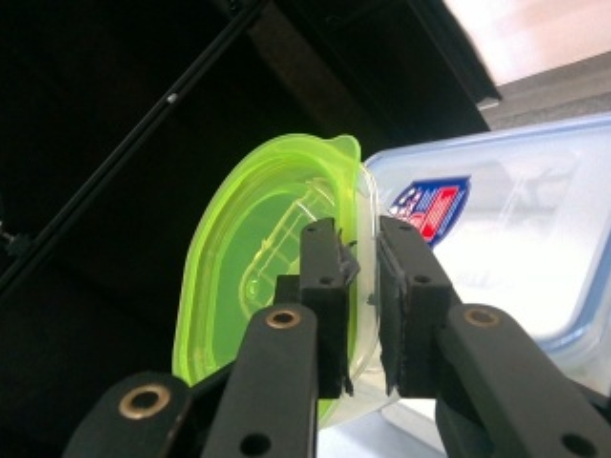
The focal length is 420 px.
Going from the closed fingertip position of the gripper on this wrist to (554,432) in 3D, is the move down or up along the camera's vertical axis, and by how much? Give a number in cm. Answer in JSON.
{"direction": "down", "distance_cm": 1.7}

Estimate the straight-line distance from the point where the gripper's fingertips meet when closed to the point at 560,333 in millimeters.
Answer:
85

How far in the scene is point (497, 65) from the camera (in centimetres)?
171.9

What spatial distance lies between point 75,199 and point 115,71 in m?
0.365

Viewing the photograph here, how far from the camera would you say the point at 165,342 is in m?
1.232

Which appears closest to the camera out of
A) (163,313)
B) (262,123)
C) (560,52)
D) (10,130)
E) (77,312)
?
(10,130)

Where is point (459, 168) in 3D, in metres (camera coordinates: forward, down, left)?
(0.233, -0.034, -0.088)

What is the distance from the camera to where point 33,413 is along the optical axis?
3.437 ft

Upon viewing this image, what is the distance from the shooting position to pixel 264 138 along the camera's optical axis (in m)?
1.372

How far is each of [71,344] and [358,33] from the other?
1.230m

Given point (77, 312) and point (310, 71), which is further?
point (310, 71)

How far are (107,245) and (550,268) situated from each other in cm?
116.6

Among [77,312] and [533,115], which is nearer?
[77,312]

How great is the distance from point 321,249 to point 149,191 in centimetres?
118.7

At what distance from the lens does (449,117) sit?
1.433 m

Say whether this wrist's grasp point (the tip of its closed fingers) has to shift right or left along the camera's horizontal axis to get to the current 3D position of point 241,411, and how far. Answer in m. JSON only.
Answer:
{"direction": "left", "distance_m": 0.021}

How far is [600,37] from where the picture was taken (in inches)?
55.52

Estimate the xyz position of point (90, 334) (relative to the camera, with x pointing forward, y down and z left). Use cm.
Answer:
(112.7, 28.4, 57.4)

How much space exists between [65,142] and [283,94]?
0.681 m

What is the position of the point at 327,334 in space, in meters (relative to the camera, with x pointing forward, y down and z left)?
(0.079, 0.020, -0.004)

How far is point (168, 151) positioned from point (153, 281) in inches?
14.86

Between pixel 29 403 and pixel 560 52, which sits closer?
pixel 29 403

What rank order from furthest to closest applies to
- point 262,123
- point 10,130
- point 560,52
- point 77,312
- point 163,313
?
point 560,52, point 262,123, point 163,313, point 77,312, point 10,130

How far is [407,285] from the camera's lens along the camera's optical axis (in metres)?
0.076

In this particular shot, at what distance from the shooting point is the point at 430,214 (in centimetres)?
22.3

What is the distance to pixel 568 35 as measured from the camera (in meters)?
1.460

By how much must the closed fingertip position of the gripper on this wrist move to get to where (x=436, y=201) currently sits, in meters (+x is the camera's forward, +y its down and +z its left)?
(0.115, -0.022, -0.060)
